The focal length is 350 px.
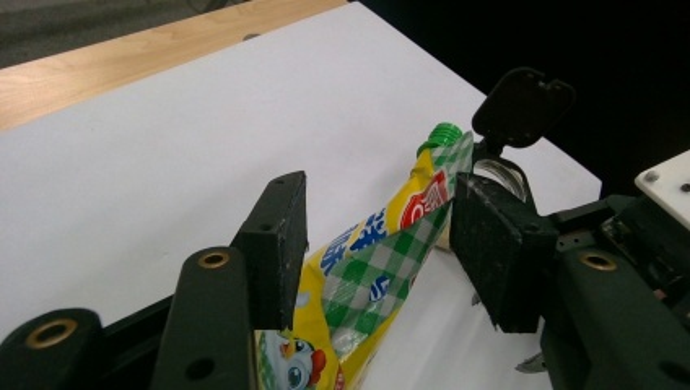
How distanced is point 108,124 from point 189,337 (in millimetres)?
329

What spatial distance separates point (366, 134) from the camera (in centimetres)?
42.5

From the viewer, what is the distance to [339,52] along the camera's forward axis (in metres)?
0.499

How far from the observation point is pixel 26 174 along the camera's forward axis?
0.862 feet

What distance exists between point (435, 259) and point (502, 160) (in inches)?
4.67

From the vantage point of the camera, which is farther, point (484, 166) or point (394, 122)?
point (394, 122)

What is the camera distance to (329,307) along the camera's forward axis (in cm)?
17.0

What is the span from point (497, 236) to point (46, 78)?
0.428m

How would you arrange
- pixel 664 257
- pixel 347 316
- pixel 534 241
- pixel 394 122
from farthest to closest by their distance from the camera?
1. pixel 394 122
2. pixel 664 257
3. pixel 347 316
4. pixel 534 241

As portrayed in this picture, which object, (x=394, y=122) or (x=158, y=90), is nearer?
(x=158, y=90)

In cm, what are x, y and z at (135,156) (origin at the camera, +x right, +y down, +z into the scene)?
(-18.0, -3.3, 30.3)

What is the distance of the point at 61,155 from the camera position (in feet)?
0.920

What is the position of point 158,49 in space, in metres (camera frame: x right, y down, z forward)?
(-0.218, -0.171, 0.410)

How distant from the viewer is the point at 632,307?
5.7cm

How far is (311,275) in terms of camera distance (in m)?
0.178

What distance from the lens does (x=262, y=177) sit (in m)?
0.337

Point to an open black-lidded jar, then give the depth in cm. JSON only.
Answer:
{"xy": [521, 104], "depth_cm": 31.9}

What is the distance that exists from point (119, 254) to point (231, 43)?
32.1 centimetres
